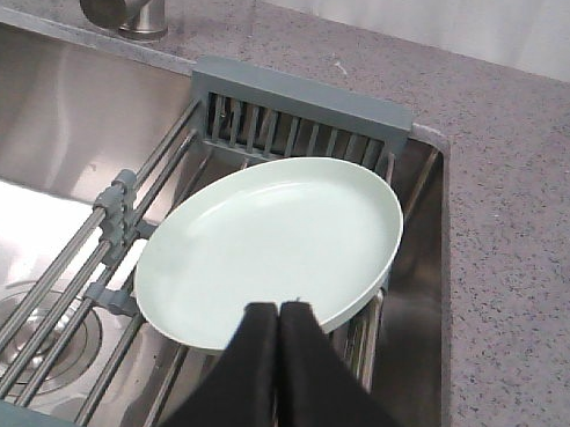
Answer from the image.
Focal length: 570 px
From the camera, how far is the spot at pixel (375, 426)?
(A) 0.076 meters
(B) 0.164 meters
A
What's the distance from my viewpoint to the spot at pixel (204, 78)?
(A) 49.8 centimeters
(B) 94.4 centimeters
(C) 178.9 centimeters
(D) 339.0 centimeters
A
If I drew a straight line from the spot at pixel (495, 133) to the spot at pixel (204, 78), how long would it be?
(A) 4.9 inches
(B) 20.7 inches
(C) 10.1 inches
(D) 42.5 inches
C
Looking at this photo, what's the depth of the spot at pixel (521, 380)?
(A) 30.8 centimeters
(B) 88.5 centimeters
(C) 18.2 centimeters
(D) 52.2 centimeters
A
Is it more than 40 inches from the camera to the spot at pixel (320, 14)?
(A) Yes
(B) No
B
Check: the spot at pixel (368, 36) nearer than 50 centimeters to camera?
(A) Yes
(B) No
B
